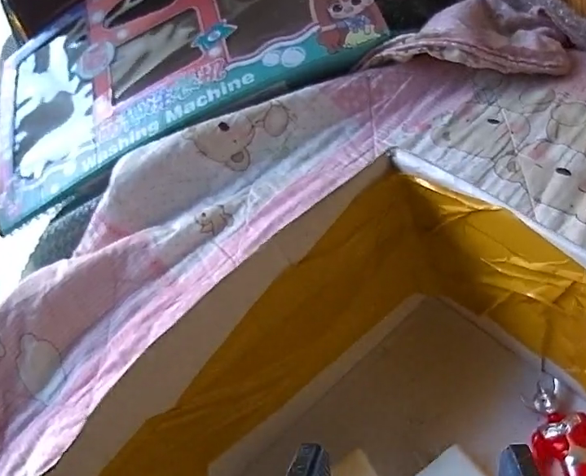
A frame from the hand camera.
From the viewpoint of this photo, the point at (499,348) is 27 centimeters away.
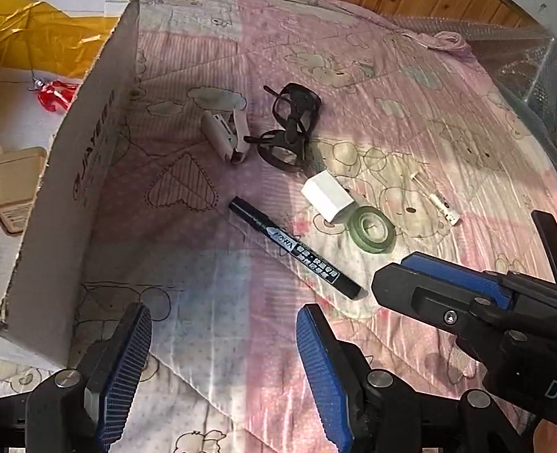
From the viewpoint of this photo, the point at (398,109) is 49 centimeters away.
